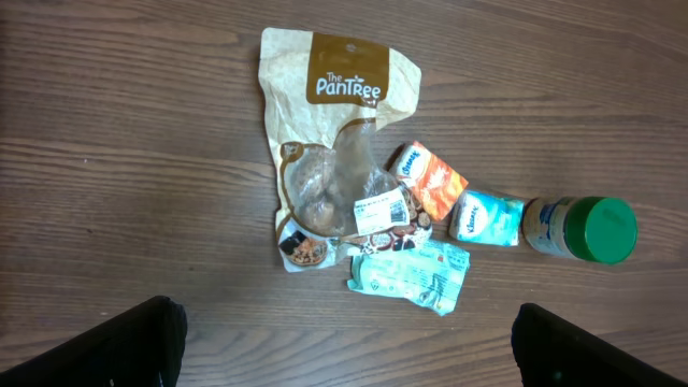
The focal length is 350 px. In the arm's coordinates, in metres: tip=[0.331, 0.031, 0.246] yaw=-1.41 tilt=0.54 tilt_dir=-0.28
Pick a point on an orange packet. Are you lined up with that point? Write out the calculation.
Orange packet: pixel (435, 184)
Where the gripper would land: (280, 237)
Error right in the picture: about 0.153 m
Error up in the picture: about 0.052 m
Picture right, in the arm's axes = (cos(yaw), sin(yaw)) = (cos(-1.41), sin(-1.41)) = (0.160, -0.987)
Picture up, in the arm's axes = (-sin(yaw), cos(yaw)) = (0.987, 0.160)
Move = error right * picture right + error up * picture up = 0.153 * (0.160, -0.987) + 0.052 * (0.987, 0.160) = (0.076, -0.143) m
Target = tip + move = (0.331, 0.031) + (0.076, -0.143) = (0.407, -0.112) m
Length of the move = sqrt(0.076^2 + (-0.143)^2) = 0.162 m
Lined up (within 0.02 m)? 0.162 >= 0.02, so no
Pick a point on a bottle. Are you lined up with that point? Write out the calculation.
Bottle: pixel (576, 227)
Where the gripper would land: (280, 237)
Error right in the picture: about 0.277 m
Error up in the picture: about 0.011 m
Picture right, in the arm's axes = (cos(yaw), sin(yaw)) = (cos(-1.41), sin(-1.41)) = (0.160, -0.987)
Picture up, in the arm's axes = (-sin(yaw), cos(yaw)) = (0.987, 0.160)
Move = error right * picture right + error up * picture up = 0.277 * (0.160, -0.987) + 0.011 * (0.987, 0.160) = (0.055, -0.272) m
Target = tip + move = (0.331, 0.031) + (0.055, -0.272) = (0.386, -0.241) m
Length of the move = sqrt(0.055^2 + (-0.272)^2) = 0.278 m
Lined up (within 0.02 m)? 0.278 >= 0.02, so no
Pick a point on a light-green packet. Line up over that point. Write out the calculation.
Light-green packet: pixel (416, 274)
Where the gripper would land: (280, 237)
Error right in the picture: about 0.134 m
Error up in the picture: about -0.039 m
Picture right, in the arm's axes = (cos(yaw), sin(yaw)) = (cos(-1.41), sin(-1.41)) = (0.160, -0.987)
Picture up, in the arm's axes = (-sin(yaw), cos(yaw)) = (0.987, 0.160)
Move = error right * picture right + error up * picture up = 0.134 * (0.160, -0.987) + (-0.039) * (0.987, 0.160) = (-0.017, -0.138) m
Target = tip + move = (0.331, 0.031) + (-0.017, -0.138) = (0.314, -0.107) m
Length of the move = sqrt((-0.017)^2 + (-0.138)^2) = 0.139 m
Lined up before moving (within 0.02 m)? 0.139 >= 0.02, so no
